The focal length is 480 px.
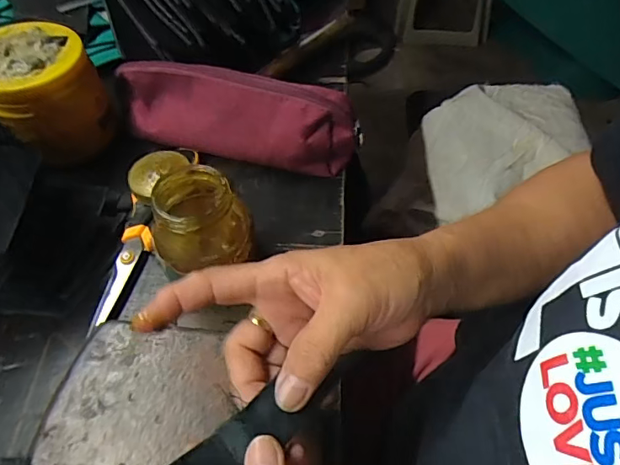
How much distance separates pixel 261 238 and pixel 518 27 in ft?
5.234

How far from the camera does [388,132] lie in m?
1.542

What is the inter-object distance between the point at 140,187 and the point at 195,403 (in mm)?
191

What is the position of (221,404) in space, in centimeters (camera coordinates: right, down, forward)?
(-5.5, 10.7, 29.7)

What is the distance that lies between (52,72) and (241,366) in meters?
0.291

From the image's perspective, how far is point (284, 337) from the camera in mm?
266

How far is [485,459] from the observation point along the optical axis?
23.6 centimetres

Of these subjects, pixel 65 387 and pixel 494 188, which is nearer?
pixel 65 387

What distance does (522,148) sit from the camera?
27.09 inches

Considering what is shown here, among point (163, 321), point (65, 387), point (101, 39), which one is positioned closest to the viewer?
point (163, 321)

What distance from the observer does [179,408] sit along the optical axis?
295mm

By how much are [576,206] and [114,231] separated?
1.122 ft

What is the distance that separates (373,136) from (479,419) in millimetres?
1349

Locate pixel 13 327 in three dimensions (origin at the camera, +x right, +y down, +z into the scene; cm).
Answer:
(-21.9, 7.0, 35.3)

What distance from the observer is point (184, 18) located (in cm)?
44.5

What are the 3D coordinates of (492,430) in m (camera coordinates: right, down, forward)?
(0.090, 0.098, 0.236)

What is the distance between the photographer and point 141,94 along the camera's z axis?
1.443 ft

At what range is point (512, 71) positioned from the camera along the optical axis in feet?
5.563

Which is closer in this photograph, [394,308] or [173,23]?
[394,308]

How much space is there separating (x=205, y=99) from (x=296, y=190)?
112 millimetres

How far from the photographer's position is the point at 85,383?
1.005 ft

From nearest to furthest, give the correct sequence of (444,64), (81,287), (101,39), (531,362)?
(531,362) < (81,287) < (101,39) < (444,64)

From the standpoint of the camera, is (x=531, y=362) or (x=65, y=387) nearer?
(x=531, y=362)
